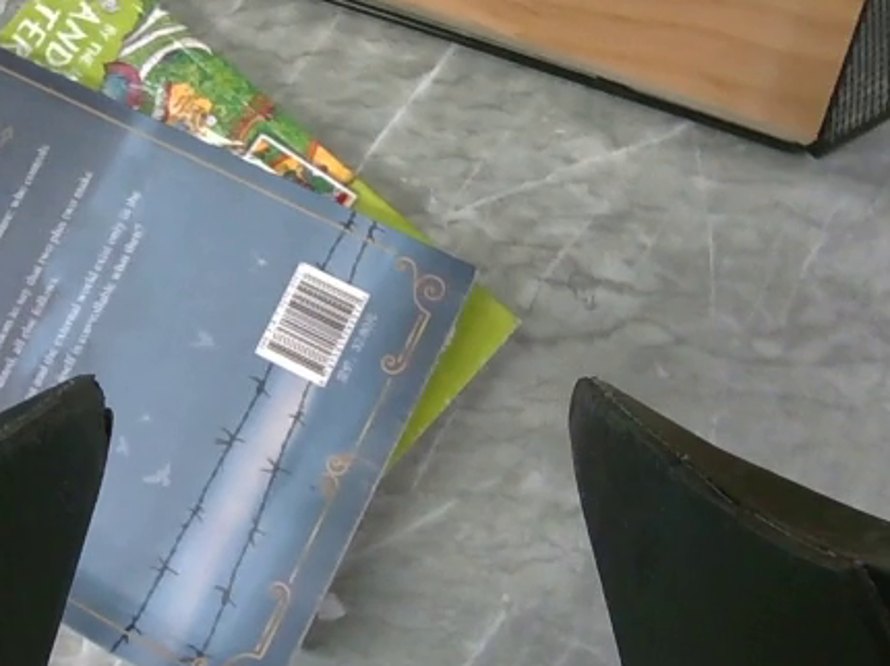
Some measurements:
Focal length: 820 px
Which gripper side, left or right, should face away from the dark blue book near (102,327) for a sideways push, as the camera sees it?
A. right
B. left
A. right
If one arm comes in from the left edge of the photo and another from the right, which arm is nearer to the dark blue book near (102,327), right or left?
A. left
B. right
A. left
